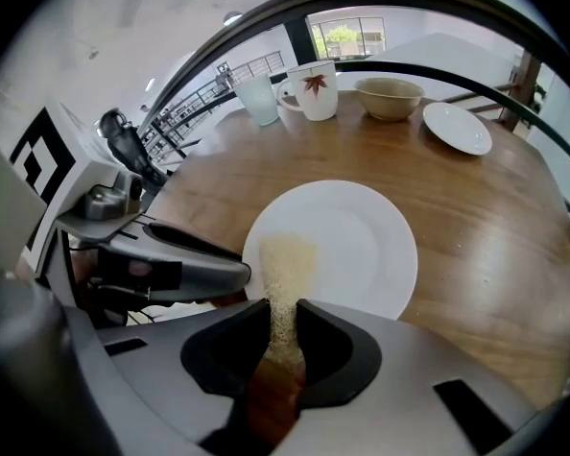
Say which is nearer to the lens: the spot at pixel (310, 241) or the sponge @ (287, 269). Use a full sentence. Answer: The nearer to the camera, of the spot at pixel (310, 241) and the sponge @ (287, 269), is the sponge @ (287, 269).
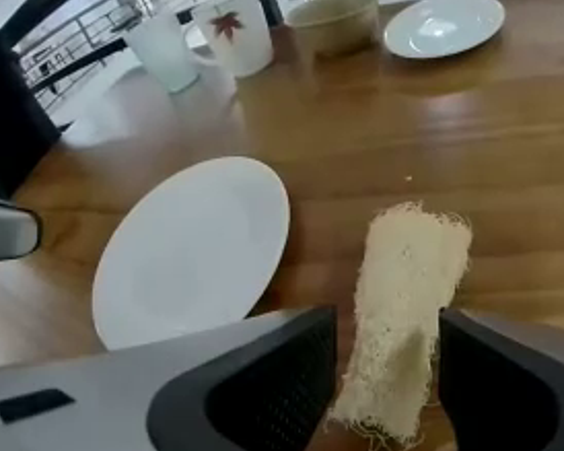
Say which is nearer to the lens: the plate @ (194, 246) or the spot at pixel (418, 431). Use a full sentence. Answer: The nearer to the camera, of the plate @ (194, 246) and the spot at pixel (418, 431), is the spot at pixel (418, 431).
